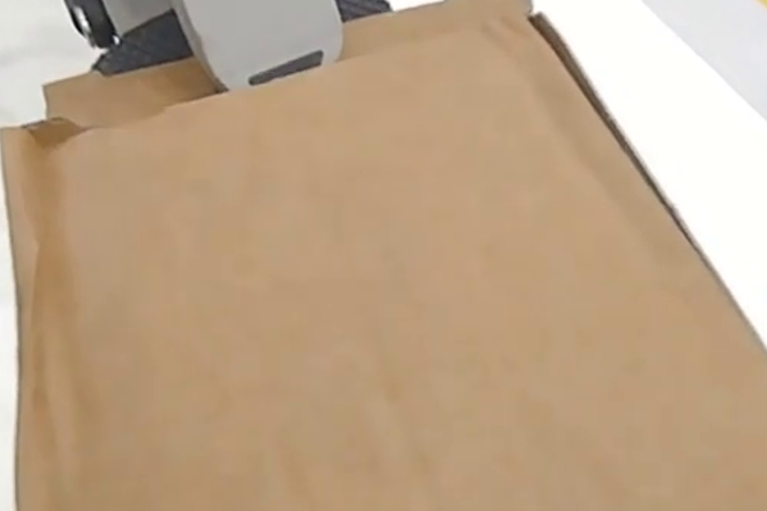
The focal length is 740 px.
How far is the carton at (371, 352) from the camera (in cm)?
8.1
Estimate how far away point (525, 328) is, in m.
0.078
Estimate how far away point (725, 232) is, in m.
0.300
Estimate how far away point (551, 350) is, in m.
0.077
